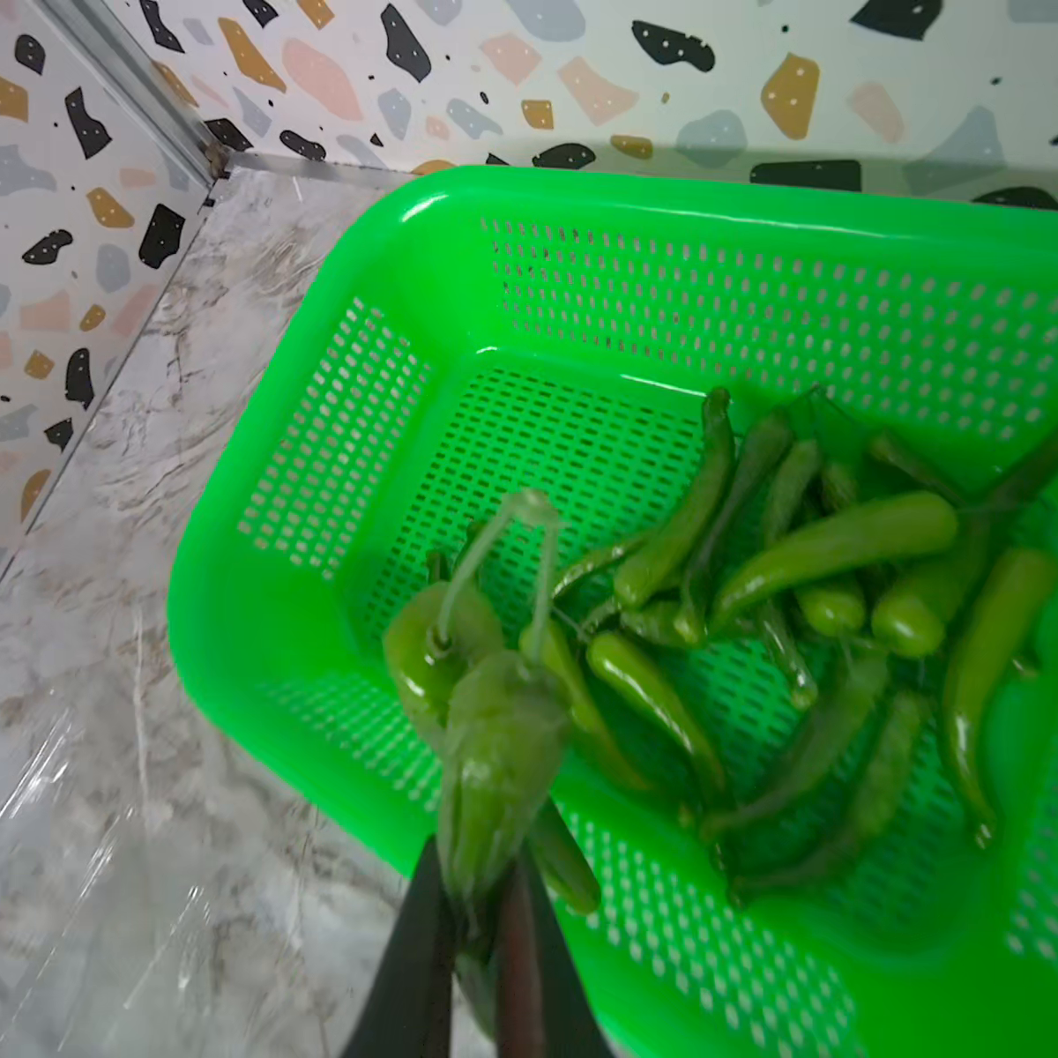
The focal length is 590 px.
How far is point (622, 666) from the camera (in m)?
0.26
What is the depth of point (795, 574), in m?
0.22
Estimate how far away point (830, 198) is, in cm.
21.9
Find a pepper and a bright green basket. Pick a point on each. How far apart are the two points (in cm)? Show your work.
Pepper: at (1025, 575), depth ≈ 21.1 cm
Bright green basket: at (519, 321), depth ≈ 33.8 cm
Difference in the image plane ≈ 21.2 cm
Depth difference = 33.8 − 21.1 = 12.7 cm
Straight-line distance = √(difference in the image plane² + depth difference²) = √(21.2² + 12.7²) = 24.7 cm
